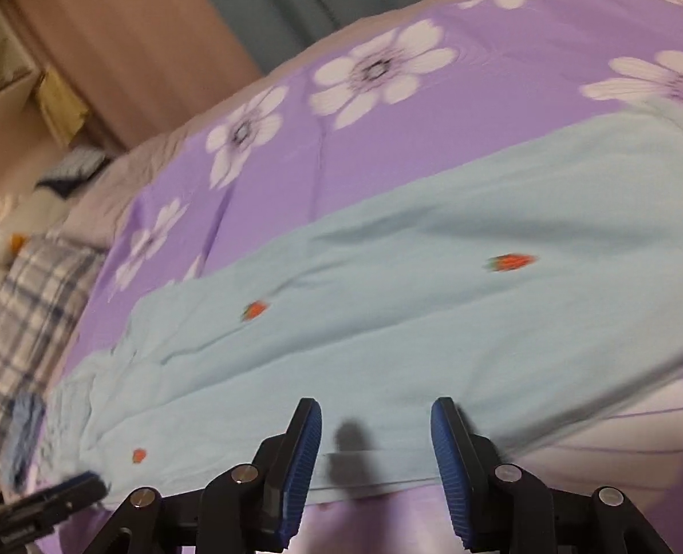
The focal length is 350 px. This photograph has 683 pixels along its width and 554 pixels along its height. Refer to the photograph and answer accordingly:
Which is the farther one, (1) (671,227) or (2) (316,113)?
(2) (316,113)

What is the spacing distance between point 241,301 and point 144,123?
1.632m

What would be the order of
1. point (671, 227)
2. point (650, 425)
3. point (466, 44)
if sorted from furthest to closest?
point (466, 44)
point (671, 227)
point (650, 425)

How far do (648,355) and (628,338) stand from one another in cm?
1.1

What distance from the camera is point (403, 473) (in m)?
0.111

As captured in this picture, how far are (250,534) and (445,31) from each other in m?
0.595

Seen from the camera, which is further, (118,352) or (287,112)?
(287,112)

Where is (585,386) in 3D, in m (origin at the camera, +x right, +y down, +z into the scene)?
(0.082, 0.035, 0.094)

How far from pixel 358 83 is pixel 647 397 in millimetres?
534

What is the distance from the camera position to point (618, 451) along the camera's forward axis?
73 millimetres

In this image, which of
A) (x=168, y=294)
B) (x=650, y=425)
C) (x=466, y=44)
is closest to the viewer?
(x=650, y=425)

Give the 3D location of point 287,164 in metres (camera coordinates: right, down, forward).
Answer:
(-0.072, -0.146, 0.442)

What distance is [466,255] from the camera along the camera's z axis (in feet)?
0.554

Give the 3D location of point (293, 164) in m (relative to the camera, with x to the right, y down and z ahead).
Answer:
(-0.061, -0.142, 0.428)

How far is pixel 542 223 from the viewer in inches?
6.01

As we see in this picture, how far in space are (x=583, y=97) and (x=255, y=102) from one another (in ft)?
1.989

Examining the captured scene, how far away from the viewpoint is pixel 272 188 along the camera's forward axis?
412mm

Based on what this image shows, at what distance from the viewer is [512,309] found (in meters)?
0.133

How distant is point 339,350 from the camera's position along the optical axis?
0.170 meters

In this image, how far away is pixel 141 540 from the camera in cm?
4.9

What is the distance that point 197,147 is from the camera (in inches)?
27.84

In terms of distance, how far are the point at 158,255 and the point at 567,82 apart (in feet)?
2.065

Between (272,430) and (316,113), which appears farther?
(316,113)
